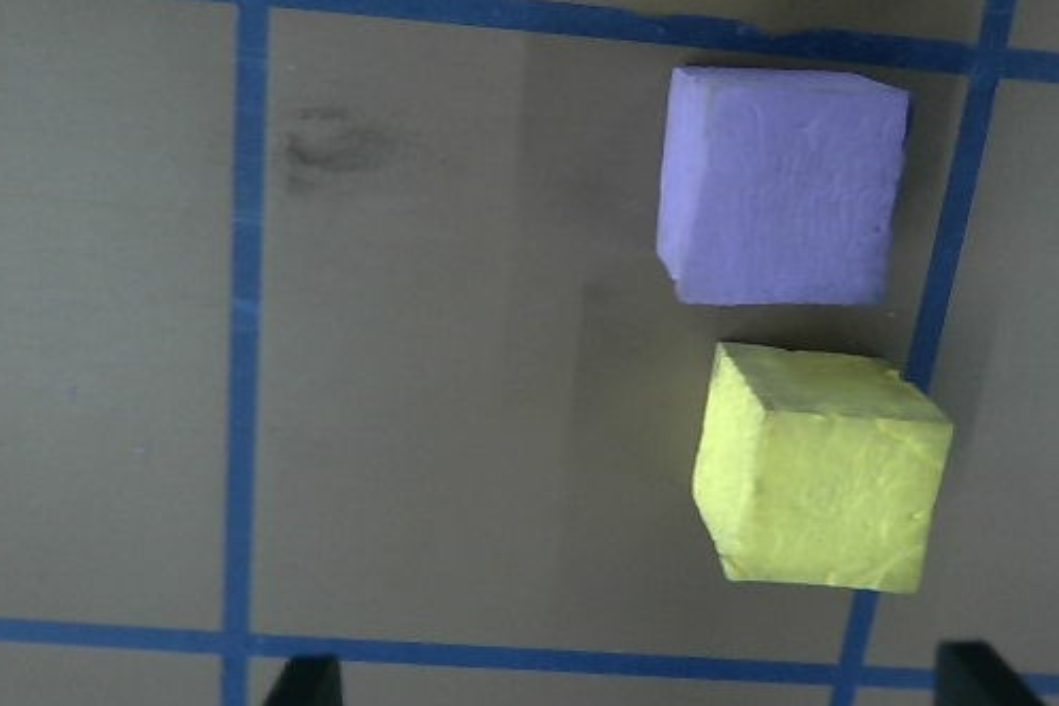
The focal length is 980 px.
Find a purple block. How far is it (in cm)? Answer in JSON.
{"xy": [781, 166], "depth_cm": 26.9}
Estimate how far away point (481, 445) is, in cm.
35.2
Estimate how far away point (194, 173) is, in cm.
31.9
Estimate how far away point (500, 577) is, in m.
0.369
